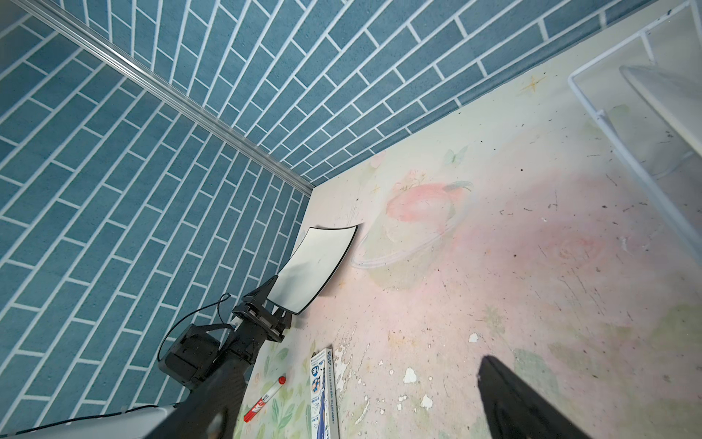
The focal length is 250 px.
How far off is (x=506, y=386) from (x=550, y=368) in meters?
0.23

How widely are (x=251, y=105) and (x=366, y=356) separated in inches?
24.99

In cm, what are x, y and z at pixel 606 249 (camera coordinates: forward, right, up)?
(24.8, 25.0, -1.8)

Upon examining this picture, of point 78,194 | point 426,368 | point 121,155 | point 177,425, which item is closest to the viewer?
point 177,425

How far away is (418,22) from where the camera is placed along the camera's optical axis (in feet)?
1.36

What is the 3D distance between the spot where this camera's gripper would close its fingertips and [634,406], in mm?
257

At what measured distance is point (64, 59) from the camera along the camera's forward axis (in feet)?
1.81

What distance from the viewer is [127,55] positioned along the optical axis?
60.3 centimetres

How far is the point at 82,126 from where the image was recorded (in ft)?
1.81

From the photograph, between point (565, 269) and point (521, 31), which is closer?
point (565, 269)

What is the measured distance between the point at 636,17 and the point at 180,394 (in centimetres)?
103.1

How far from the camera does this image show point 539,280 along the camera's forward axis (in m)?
0.28

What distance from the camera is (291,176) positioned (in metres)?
0.87

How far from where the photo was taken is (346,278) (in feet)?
1.73

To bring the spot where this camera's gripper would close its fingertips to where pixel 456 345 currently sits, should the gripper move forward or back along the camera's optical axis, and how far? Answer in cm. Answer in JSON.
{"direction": "forward", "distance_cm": 21.8}

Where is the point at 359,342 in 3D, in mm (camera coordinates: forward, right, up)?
(428, 4, -182)

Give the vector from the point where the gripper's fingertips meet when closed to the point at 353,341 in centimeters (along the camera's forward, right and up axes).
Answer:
(34.6, -0.5, -13.5)

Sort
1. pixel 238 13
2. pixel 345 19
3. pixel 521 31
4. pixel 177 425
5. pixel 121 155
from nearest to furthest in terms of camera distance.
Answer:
pixel 177 425 → pixel 521 31 → pixel 345 19 → pixel 238 13 → pixel 121 155

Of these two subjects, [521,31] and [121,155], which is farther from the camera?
[121,155]

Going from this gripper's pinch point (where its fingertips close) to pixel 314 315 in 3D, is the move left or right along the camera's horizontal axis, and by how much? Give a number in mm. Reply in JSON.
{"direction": "left", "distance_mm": 93}

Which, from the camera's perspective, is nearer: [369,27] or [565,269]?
[565,269]

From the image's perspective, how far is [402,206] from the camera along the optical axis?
49.7 centimetres

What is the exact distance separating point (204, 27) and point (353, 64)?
0.31m

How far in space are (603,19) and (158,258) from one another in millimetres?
941

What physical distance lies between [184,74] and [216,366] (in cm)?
64.3

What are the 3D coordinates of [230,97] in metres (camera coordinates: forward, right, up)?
(0.649, -0.332, 0.326)

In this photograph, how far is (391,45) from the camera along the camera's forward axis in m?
0.45
